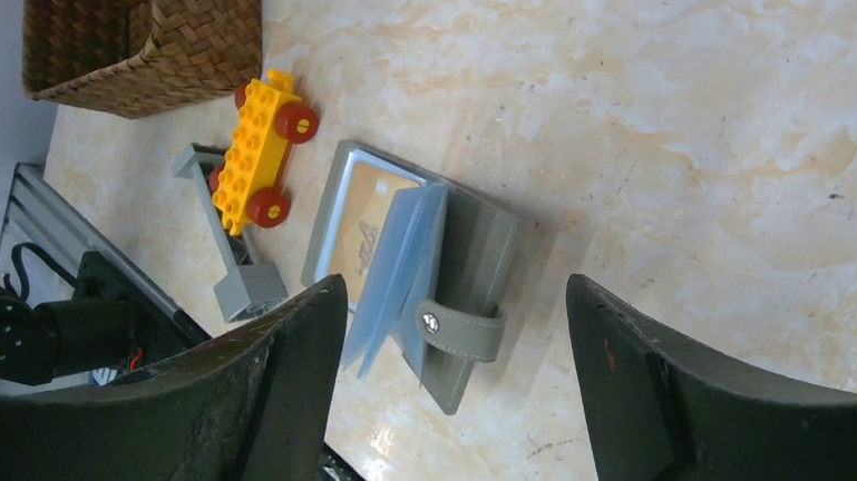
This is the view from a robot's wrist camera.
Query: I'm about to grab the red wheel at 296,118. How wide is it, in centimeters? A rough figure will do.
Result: 3cm.
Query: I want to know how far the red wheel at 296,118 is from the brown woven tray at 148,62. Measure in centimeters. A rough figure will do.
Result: 10cm.
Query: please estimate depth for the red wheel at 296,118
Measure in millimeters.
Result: 320mm.
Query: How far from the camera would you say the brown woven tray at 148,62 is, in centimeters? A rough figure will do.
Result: 31cm.
